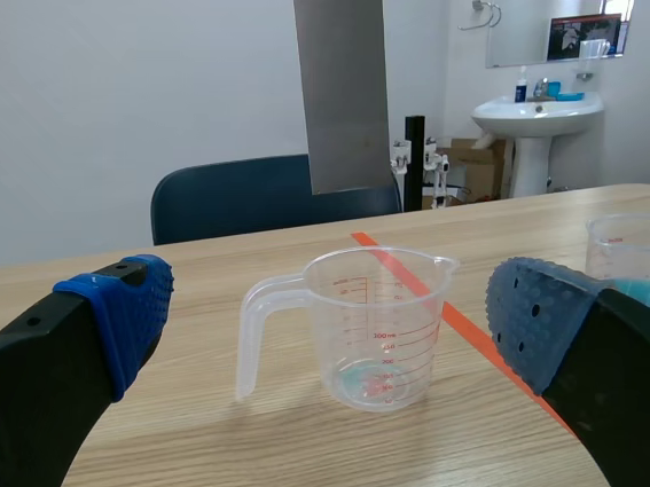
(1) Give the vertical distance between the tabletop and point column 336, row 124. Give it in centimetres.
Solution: 17.4 cm.
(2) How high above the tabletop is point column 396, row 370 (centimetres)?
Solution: 3.9 cm.
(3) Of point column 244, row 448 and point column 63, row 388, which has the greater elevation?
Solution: Point column 63, row 388.
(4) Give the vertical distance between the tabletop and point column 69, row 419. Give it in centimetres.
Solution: 14.6 cm.
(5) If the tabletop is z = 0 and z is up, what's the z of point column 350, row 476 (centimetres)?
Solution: 0.0 cm.
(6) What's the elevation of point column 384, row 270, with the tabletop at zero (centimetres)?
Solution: 7.3 cm.
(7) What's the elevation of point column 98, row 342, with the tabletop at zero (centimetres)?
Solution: 15.4 cm.
